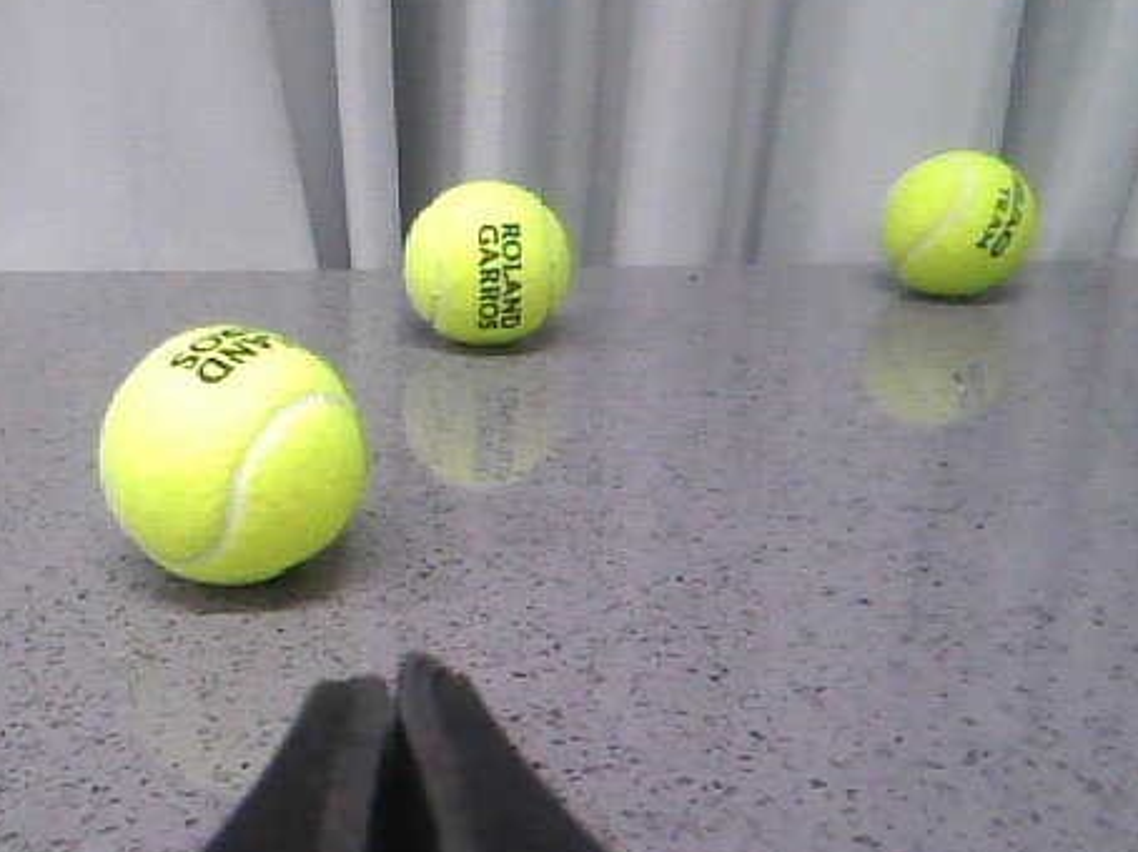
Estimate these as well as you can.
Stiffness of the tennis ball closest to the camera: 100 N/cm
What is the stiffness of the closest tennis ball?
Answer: The closest tennis ball has a stiffness of 100 N/cm.
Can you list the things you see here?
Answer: I see three yellow-green tennis balls on a speckled grey surface, a pale curtain behind them, and dark gripper fingers at the bottom edge.
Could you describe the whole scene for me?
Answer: Three bright tennis balls are spread out on a shiny, speckled grey surface that shows faint reflections. Pale curtain-like fabric hangs in folds behind them. The dark tips of a gripper poke in from the bottom.
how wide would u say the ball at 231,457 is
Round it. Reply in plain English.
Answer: My estimate is 7 centimeters.
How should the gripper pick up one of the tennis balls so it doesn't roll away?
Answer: Approach slowly and squeeze gently around its middle.
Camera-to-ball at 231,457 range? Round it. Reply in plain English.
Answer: 30 centimeters from the camera.
